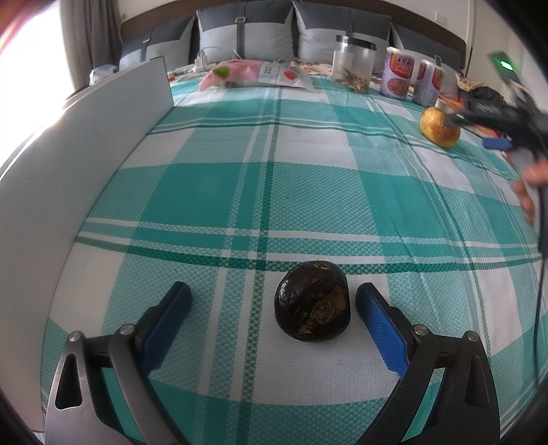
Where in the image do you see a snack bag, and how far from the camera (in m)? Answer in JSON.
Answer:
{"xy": [253, 74], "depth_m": 0.308}

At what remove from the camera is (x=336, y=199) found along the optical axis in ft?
0.51

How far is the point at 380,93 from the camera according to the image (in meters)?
0.36

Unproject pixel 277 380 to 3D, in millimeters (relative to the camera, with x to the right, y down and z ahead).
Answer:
(3, 77, 85)

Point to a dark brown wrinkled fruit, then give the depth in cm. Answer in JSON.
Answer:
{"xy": [312, 301], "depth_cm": 8.8}

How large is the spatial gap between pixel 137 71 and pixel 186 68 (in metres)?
0.97

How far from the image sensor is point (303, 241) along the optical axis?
13.4 cm

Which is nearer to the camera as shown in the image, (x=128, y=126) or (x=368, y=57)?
(x=128, y=126)

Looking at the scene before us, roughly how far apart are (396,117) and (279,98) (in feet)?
0.64

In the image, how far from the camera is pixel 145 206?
0.15 m

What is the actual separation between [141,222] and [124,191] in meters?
0.06

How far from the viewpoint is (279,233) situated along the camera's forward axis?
5.45 inches

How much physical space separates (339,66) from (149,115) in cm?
36.2

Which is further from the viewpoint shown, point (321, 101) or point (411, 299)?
point (321, 101)

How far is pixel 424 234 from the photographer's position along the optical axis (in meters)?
0.13

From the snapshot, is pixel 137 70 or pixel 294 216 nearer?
pixel 294 216

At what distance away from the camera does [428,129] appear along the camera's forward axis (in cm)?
22.0

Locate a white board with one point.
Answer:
(86,164)

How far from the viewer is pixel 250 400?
7.8cm

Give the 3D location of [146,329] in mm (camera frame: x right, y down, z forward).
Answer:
(-49, 41, 66)
